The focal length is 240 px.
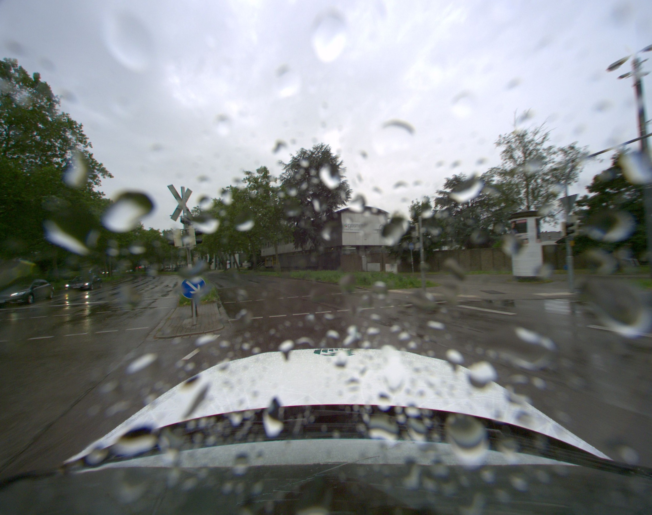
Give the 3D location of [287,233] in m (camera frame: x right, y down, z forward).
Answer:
(-4.85, -2.46, 27.45)

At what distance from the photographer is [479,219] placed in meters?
44.6

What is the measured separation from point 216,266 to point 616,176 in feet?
86.1

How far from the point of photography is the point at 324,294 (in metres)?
11.6

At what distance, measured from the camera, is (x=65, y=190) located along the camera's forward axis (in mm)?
21963

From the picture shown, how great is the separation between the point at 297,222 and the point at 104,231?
2475 centimetres

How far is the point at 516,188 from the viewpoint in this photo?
1874cm

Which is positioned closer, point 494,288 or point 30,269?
point 494,288

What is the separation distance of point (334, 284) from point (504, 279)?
1130 centimetres

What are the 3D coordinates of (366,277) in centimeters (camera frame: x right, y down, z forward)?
(203, 122, 1383)

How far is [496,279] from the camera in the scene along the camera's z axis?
15878mm

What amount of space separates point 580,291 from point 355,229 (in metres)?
27.7

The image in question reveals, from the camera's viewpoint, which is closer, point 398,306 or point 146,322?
point 146,322

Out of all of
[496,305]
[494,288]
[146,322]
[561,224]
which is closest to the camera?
[146,322]

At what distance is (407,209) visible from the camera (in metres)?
25.6

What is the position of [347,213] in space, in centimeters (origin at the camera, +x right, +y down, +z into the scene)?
(244, -608, 3568)

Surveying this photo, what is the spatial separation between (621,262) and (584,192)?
23.6 feet

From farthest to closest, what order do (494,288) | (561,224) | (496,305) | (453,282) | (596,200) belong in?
(596,200) > (453,282) > (494,288) > (561,224) > (496,305)

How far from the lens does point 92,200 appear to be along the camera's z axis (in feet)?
72.8

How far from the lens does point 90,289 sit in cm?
2297

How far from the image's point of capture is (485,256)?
24859 mm

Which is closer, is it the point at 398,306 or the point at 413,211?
the point at 398,306

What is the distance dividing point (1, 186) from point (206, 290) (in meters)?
22.9
